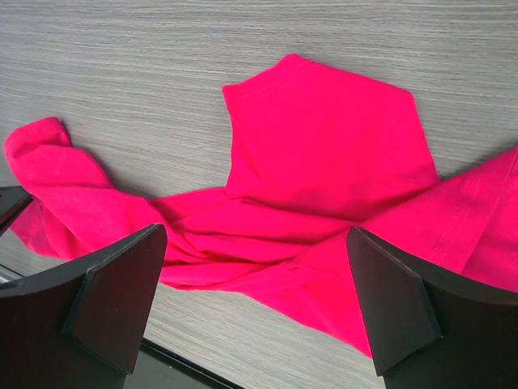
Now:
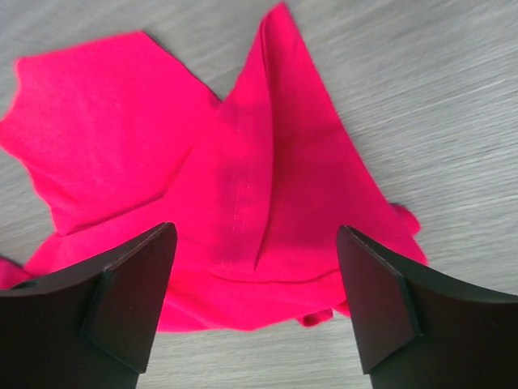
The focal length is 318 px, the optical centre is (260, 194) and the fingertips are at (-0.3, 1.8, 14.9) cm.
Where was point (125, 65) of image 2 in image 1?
[377, 107]
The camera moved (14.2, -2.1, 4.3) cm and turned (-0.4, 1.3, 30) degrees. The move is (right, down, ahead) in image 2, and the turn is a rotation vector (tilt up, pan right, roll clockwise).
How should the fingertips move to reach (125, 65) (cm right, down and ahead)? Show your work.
Same point in image 1: (377, 107)
Lens distortion: small
Corrected for the turn = (377, 107) rotated by (0.4, -1.3, -30) degrees = (310, 60)
Parallax in x = 310 - 125 = 185 px
Pixels from centre = 310 - 260 = 50 px
Depth = (focal length * move right - pixels from centre * move ahead) / parallax = (318 * 14.2 - 50 * 4.3) / 185 = (4515.6 - 215) / 185 = 4300.6 / 185 = 23.2 cm
Right of the camera = (x - centre x) * depth / focal length = (125 - 260) * 23.2 / 318 = -9.8 cm
Down from the camera = (y - centre y) * depth / focal length = (65 - 194) * 23.2 / 318 = -9.4 cm
Offset = (right, down, depth) - fingertips = (-9.8, -9.4, 23.2) - (-0.3, 1.8, 14.9) = (-9.5, -11.2, 8.3) cm
Would the fingertips close on that exact spot? no
